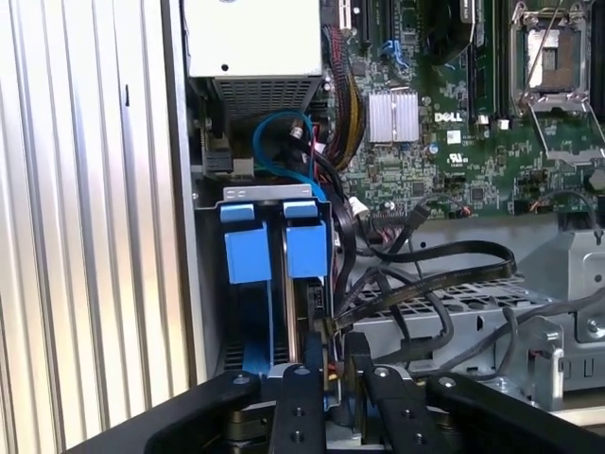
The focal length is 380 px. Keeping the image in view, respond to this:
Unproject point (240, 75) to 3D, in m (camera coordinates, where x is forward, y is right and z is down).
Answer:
(0.171, -0.029, -0.071)

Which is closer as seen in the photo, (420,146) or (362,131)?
(362,131)

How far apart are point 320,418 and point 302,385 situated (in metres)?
0.02

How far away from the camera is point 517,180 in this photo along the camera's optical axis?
34.8 centimetres

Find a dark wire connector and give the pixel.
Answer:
(330,325)

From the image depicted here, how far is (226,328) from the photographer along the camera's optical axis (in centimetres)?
31.1

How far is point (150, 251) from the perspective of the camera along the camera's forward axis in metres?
0.33

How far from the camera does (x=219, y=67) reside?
0.17 meters

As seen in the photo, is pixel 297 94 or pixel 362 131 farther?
pixel 362 131

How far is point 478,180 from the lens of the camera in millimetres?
343

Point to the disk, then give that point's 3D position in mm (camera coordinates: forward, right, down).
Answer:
(308, 248), at (190, 3, 9)

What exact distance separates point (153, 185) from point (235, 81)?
7.27 inches

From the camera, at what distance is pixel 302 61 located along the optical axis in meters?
0.17

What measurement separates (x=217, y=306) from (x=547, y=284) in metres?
0.26

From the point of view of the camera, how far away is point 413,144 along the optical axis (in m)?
0.33

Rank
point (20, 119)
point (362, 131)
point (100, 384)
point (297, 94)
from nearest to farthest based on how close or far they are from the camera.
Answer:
1. point (297, 94)
2. point (362, 131)
3. point (20, 119)
4. point (100, 384)

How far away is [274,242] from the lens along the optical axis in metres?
0.20

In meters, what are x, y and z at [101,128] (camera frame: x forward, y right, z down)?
(0.318, -0.173, -0.088)

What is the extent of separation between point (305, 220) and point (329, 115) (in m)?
0.15
